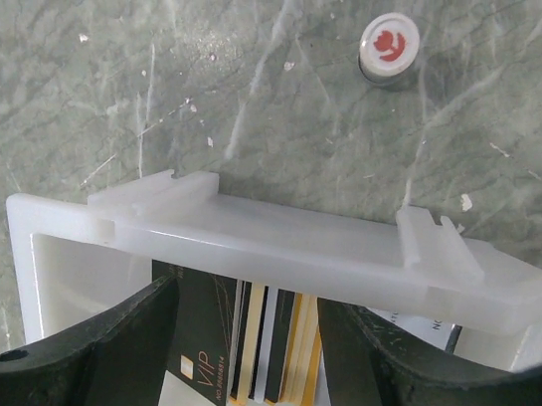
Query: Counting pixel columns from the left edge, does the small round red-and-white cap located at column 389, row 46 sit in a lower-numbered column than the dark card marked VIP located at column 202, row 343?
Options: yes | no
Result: no
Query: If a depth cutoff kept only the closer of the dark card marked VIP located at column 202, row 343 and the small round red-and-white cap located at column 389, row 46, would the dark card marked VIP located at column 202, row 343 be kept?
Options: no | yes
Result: no
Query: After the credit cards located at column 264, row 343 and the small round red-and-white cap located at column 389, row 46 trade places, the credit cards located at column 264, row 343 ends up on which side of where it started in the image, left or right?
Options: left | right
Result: right
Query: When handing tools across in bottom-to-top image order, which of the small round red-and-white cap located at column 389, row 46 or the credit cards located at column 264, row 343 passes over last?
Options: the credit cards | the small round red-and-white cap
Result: the small round red-and-white cap
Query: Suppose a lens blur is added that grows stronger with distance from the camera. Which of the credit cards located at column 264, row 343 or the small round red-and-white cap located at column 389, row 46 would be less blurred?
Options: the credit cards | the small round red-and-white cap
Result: the small round red-and-white cap
